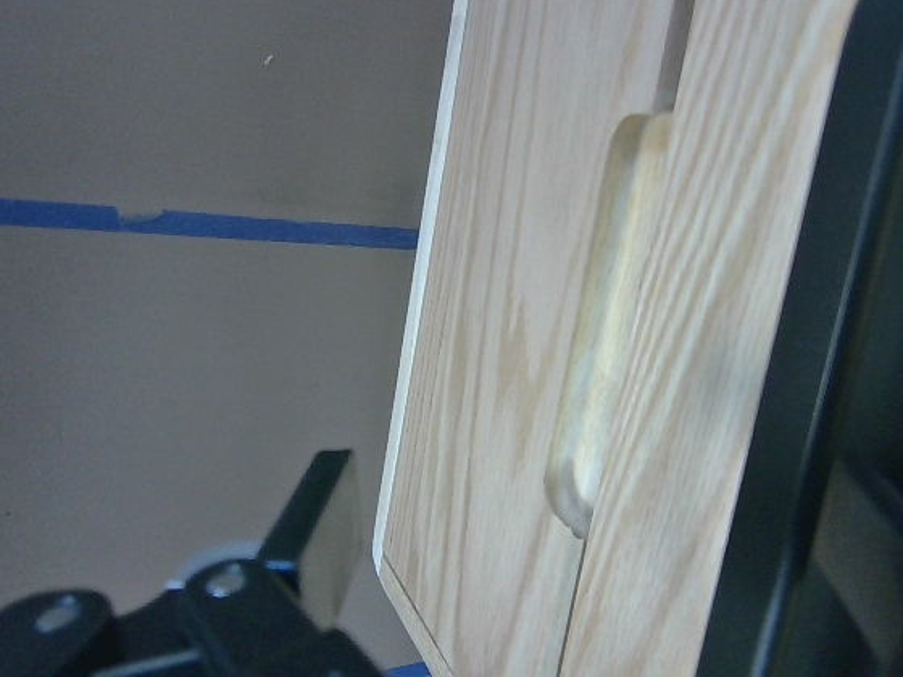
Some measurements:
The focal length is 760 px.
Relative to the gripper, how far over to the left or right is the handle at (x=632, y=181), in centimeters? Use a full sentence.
In the left-right direction, the handle at (x=632, y=181) is displaced from the claw by 1.6 centimetres to the right.
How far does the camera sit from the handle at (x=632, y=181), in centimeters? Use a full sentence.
Measured from the camera, the handle at (x=632, y=181) is 21.5 centimetres away.
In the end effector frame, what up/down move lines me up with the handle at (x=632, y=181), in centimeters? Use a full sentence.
The TCP, moving up or down in the tool frame to center on the handle at (x=632, y=181), needs to go 5.6 centimetres up.
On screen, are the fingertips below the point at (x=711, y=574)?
No.
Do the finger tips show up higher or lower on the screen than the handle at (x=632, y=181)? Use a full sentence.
In the 2D image, the finger tips appear lower than the handle at (x=632, y=181).
